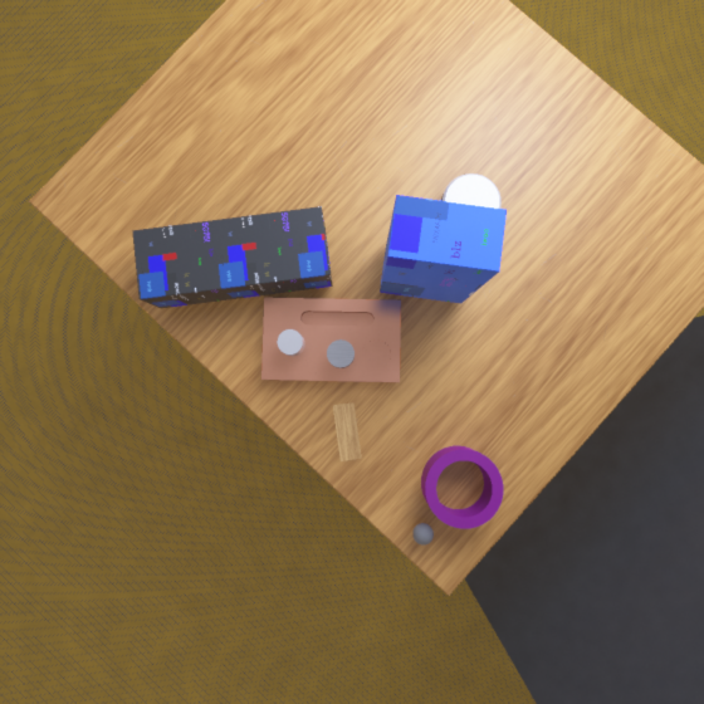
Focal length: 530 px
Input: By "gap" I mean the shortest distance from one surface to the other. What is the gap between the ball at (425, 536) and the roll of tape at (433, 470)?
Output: 19 mm
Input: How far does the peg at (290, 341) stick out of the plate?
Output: 34 mm
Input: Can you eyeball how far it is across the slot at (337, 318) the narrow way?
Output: 21 mm
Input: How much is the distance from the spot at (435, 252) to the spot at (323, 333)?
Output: 243 mm
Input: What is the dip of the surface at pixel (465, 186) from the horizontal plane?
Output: 0°
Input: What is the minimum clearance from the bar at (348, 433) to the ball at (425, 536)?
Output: 121 mm
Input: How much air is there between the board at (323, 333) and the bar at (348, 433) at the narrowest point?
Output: 30 mm
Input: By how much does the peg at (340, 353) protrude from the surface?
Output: 33 mm
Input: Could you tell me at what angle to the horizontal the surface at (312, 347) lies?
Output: 1°
